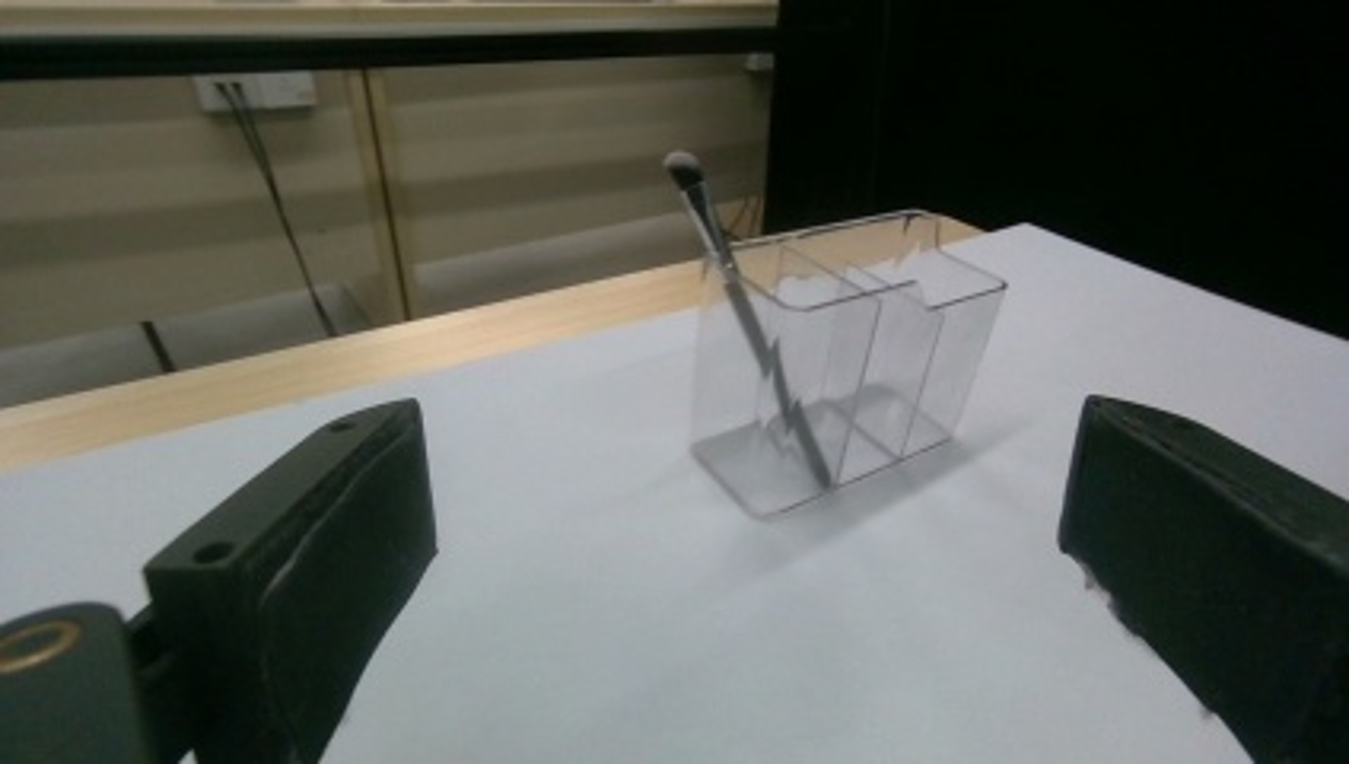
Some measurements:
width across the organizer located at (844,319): 13.2 cm
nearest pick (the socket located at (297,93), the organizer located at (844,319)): The organizer
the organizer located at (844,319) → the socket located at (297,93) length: 123.6 cm
